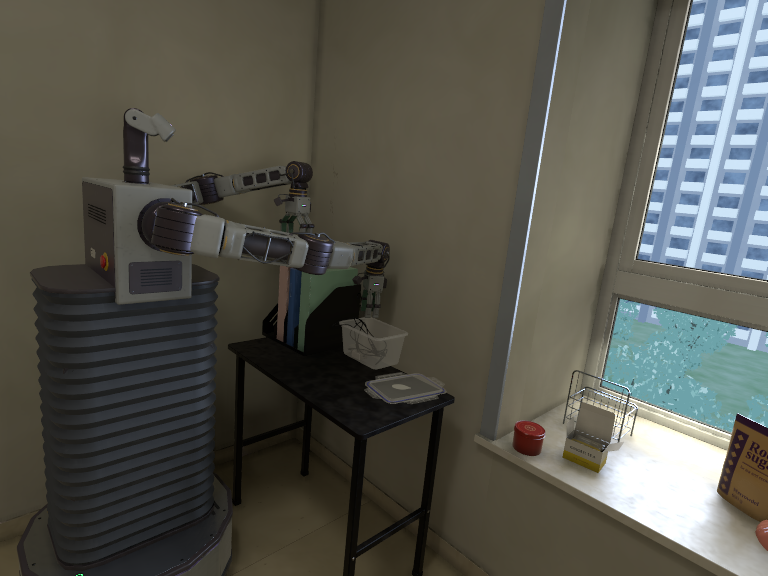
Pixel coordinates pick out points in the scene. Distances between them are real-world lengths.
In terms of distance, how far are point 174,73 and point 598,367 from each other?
2014 mm

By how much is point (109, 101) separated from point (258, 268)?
0.842 meters

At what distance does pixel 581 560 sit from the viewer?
1349mm

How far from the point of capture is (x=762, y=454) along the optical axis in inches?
49.11

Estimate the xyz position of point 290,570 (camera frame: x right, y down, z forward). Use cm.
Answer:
(-33.0, 99.6, 162.1)

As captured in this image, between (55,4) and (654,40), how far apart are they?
2002mm

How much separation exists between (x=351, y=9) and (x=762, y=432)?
2.019 m

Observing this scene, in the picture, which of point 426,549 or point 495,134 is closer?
point 495,134

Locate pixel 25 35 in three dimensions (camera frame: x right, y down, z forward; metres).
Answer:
(-1.079, -0.760, 1.384)

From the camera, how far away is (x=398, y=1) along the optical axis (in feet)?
5.522

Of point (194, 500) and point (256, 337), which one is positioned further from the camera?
point (256, 337)

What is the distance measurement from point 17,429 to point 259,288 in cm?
99.9

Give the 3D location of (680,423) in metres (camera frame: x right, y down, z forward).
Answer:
(1.097, 0.502, 1.702)

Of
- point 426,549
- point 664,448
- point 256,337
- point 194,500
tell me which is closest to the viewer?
point 194,500

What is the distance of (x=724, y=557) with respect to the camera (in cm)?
110.0

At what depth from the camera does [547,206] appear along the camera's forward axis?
4.676ft

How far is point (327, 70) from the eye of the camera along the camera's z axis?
6.606 ft

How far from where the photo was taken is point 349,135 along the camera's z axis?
194.3 cm

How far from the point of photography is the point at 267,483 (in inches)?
81.36

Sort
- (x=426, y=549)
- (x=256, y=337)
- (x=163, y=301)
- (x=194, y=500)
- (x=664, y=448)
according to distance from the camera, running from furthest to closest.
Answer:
(x=256, y=337) → (x=426, y=549) → (x=664, y=448) → (x=194, y=500) → (x=163, y=301)

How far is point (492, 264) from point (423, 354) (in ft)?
1.509

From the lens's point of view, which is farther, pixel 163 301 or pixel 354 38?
pixel 354 38

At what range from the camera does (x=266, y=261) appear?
1207 millimetres
